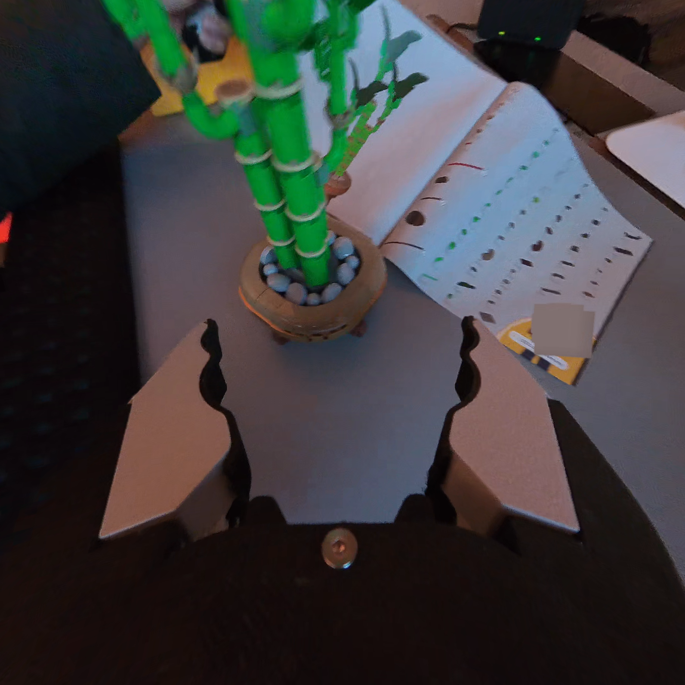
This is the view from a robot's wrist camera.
Prompt: Need depth of the lego bamboo plant at x=296, y=228 from the camera. Give it in mm. Just the number.
Response: 153

Prompt: Does the gap between the lens and point x=25, y=116 exceed 150 mm?
Response: Yes

Prompt: What is the true 3D distance from the lego bamboo plant at x=296, y=228 to point x=25, y=116 (mm)? Just the number.
Response: 291

Prompt: Which is farther away in this picture, point x=203, y=535 or point x=488, y=15?
Response: point x=488, y=15

Prompt: What is the distance between the camera and point x=80, y=364 (mm)? Just the number.
Response: 215

Prompt: the depth at point x=345, y=398 (mm)? Just the number.
Response: 218

